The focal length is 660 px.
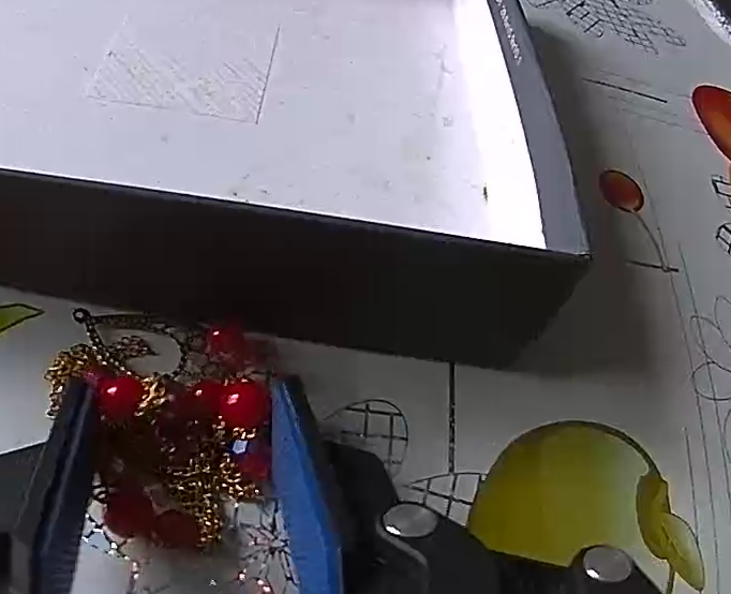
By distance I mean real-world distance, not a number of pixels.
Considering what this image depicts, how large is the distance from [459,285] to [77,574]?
3.47 inches

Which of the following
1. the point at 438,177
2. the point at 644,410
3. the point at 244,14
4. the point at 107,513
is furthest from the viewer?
the point at 244,14

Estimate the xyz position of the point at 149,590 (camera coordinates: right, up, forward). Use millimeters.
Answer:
(-36, -54, 107)

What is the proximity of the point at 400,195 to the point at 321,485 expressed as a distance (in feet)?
0.325

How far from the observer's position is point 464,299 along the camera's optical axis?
0.127 m

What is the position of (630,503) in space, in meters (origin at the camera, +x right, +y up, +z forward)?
(0.064, -0.047, 0.139)

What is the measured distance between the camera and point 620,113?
22.2 centimetres

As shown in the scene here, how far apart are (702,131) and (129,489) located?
0.235 metres

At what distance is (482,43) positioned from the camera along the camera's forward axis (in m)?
0.195

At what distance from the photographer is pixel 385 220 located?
166 millimetres

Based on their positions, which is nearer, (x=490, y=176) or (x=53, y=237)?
(x=53, y=237)

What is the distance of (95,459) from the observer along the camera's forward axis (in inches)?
4.17

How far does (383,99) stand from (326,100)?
0.018 meters

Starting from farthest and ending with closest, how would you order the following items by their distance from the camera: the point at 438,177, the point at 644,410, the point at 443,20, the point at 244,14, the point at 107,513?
the point at 443,20 → the point at 244,14 → the point at 438,177 → the point at 644,410 → the point at 107,513

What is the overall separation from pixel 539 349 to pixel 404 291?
50 millimetres

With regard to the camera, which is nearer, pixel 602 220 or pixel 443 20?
pixel 602 220

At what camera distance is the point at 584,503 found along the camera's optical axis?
137 millimetres

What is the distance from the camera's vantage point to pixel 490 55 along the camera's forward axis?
0.187 m

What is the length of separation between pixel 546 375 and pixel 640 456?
0.104 ft

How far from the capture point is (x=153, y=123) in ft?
0.547

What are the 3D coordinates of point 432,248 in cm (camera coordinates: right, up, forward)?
(1.2, 0.8, 11.4)

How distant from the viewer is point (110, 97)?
0.169m

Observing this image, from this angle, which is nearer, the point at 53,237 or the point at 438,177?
the point at 53,237
